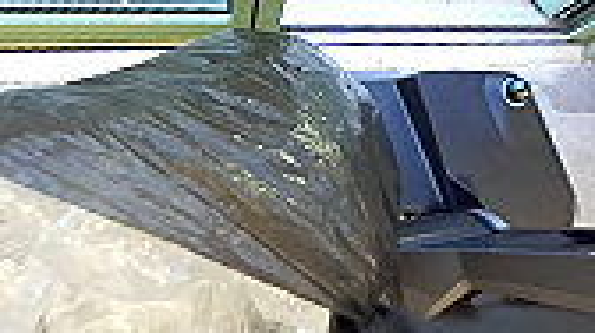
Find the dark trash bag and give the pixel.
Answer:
[267,168]

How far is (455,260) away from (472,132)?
35.4 centimetres

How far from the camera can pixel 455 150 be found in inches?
20.74

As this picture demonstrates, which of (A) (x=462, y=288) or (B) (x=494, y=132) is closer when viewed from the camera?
(A) (x=462, y=288)

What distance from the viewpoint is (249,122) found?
0.164 m

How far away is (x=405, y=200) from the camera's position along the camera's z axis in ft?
1.682

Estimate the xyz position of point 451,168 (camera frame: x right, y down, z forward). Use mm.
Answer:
(247, 3, 514)

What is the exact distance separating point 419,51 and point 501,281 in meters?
0.913

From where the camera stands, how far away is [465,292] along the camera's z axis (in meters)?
0.262

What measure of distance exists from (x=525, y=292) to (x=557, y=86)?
1076mm

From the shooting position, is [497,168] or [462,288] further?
[497,168]

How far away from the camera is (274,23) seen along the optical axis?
0.794 meters

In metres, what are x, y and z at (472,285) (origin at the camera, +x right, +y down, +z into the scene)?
(0.137, 0.093, 0.252)

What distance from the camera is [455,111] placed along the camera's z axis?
553 mm

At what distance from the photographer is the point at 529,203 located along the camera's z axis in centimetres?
52.5

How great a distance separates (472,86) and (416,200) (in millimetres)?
241

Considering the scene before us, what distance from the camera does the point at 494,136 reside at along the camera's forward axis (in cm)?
55.1

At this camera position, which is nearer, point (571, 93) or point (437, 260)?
point (437, 260)
